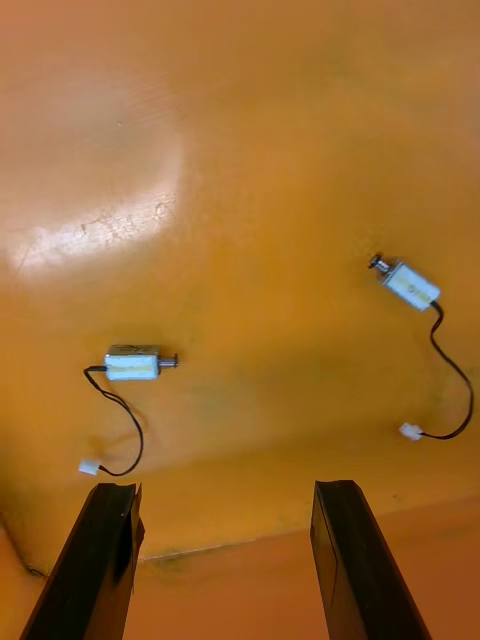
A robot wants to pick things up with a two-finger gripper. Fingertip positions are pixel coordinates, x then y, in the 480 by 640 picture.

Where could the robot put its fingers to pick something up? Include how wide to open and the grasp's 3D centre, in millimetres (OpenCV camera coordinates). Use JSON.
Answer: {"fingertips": [[141, 320], [147, 391]], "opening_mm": 32, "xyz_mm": [-36, 20, 165]}

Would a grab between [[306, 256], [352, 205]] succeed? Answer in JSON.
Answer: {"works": false, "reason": "misses"}

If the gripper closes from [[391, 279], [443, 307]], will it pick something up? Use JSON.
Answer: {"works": false, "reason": "finger_hits_object"}

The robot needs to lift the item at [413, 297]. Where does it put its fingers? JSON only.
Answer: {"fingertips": [[371, 313], [426, 244]]}

